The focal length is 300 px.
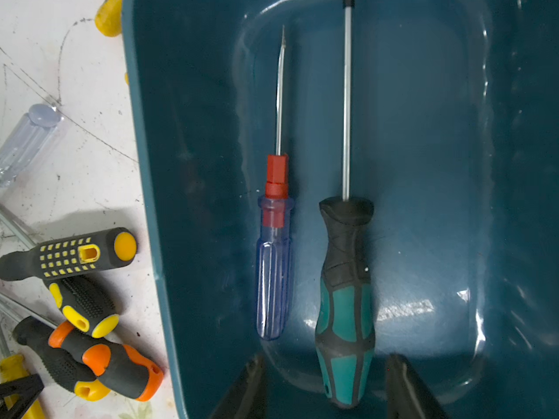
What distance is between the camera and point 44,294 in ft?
0.894

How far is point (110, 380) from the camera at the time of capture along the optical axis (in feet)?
0.744

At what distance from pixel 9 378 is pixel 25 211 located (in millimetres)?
135

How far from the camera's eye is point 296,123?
0.562 feet

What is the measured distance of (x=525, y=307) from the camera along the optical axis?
0.119 metres

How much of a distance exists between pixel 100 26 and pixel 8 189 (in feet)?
0.499

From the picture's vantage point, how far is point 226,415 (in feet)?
0.235

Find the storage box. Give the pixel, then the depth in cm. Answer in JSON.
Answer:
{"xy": [188, 176], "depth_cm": 15.2}

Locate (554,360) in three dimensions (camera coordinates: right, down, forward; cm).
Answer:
(10.6, 5.5, 9.9)

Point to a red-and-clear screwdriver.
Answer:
[276, 266]

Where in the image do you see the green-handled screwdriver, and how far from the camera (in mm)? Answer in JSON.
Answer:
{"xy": [346, 294], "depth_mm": 148}

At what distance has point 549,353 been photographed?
10.2 centimetres

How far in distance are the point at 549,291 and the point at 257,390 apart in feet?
0.372

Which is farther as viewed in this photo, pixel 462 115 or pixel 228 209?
pixel 228 209

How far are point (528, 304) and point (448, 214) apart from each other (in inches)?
2.05

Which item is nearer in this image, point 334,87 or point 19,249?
point 334,87

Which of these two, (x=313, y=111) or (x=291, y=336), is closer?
(x=313, y=111)

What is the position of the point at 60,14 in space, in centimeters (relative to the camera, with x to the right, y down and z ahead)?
(-14.8, -12.5, 22.7)

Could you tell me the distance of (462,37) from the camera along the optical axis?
0.439 feet

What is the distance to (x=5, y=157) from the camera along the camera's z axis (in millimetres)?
264
